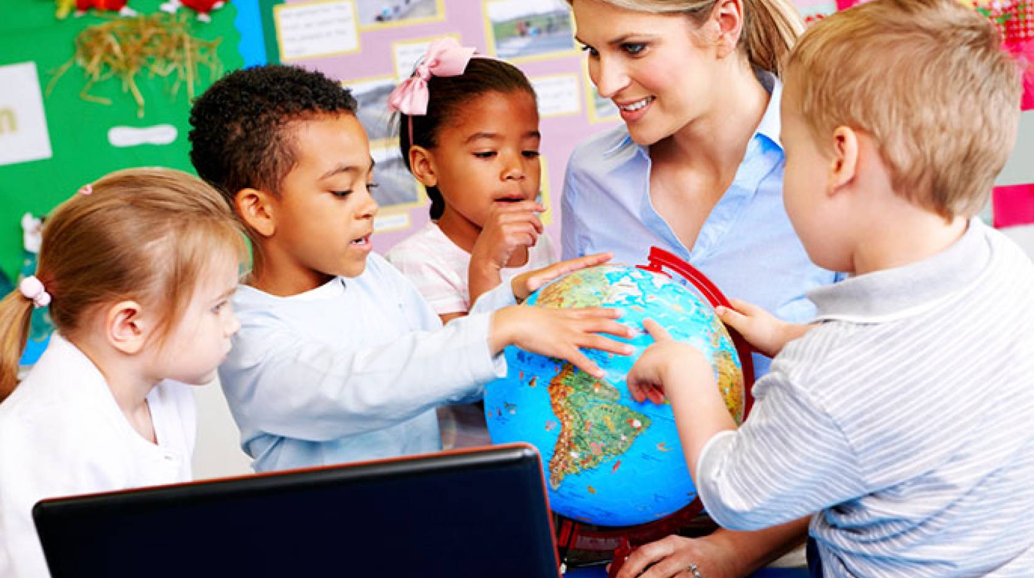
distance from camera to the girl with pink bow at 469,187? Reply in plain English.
The girl with pink bow at 469,187 has a depth from the camera of 1.94 m.
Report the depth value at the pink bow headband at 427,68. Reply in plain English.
The z-distance from the camera to the pink bow headband at 427,68 is 1.93 m.
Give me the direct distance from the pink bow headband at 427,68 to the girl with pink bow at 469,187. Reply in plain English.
The estimated distance from the girl with pink bow at 469,187 to the pink bow headband at 427,68 is 0.15 m.
